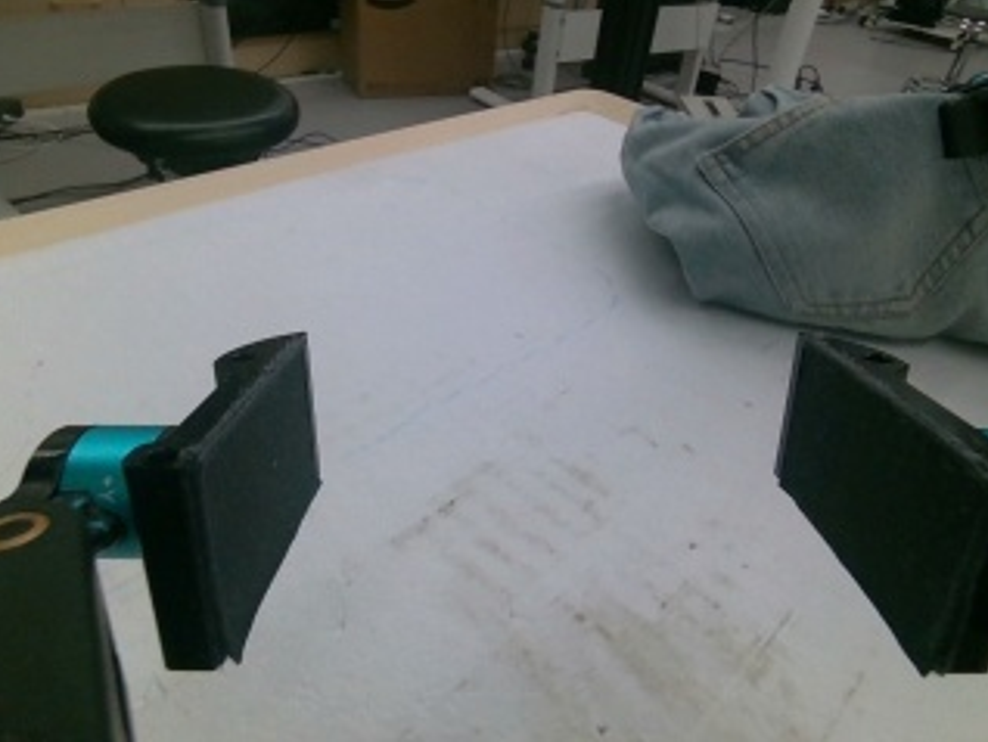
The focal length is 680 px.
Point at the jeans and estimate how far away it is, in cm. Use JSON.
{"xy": [890, 225], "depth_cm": 29.6}
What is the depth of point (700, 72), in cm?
273.6
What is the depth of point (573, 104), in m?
0.624
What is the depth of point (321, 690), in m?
0.171
